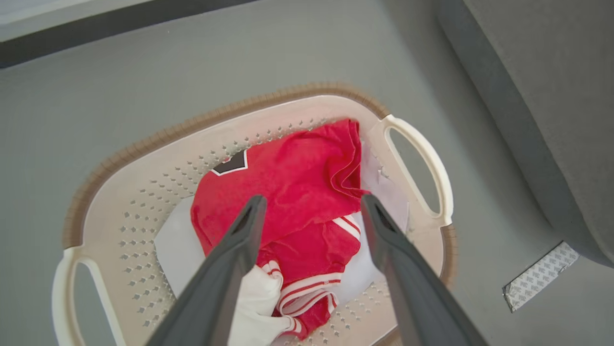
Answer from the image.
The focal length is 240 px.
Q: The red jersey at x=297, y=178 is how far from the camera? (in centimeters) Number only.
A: 25.0
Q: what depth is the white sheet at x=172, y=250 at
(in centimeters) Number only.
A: 24.6
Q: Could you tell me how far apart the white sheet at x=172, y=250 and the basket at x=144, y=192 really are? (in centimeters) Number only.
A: 6.9
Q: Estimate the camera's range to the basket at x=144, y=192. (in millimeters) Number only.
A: 220
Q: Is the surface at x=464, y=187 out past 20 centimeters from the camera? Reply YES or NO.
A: YES
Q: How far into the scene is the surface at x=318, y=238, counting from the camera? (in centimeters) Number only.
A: 26.5
